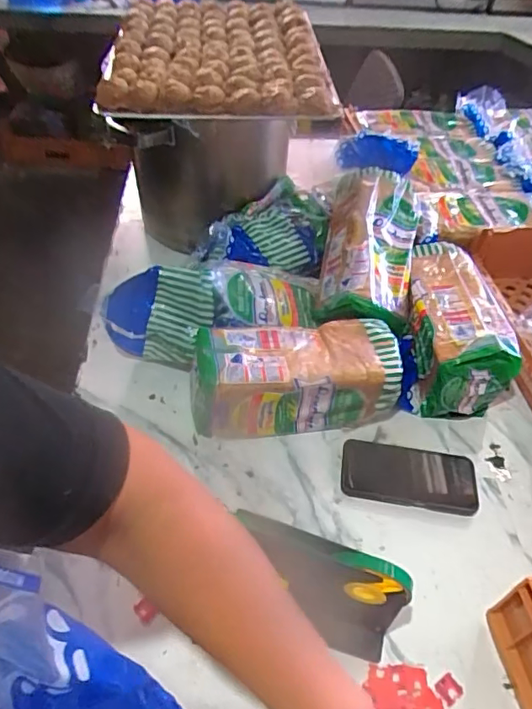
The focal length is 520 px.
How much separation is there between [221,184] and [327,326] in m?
0.32

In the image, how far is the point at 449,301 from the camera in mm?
764

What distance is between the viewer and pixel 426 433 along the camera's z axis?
735mm

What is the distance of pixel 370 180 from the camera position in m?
0.82

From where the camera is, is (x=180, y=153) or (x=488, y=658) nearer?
(x=488, y=658)

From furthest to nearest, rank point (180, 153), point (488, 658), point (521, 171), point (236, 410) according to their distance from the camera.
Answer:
point (521, 171)
point (180, 153)
point (236, 410)
point (488, 658)

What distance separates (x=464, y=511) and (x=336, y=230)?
0.47 metres

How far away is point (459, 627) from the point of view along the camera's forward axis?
0.55 m

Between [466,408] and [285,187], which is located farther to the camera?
[285,187]

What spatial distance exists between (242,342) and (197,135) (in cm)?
33.5

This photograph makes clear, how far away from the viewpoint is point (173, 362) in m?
0.77

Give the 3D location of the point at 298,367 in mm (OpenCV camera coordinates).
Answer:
(40, 16, 654)

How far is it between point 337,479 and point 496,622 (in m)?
0.23

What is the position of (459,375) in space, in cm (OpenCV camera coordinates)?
(25.5, 2.7, 69.2)

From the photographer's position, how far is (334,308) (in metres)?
0.78

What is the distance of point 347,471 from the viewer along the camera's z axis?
673 mm

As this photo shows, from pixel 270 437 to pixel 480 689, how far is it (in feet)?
1.16

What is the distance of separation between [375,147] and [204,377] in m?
0.52

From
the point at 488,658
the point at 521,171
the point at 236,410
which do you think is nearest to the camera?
the point at 488,658

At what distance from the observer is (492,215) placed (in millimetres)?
936

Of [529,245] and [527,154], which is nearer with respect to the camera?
[529,245]

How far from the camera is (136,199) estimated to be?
1.11 m

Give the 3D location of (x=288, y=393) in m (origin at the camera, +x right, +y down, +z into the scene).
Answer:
(0.028, 0.048, 0.649)
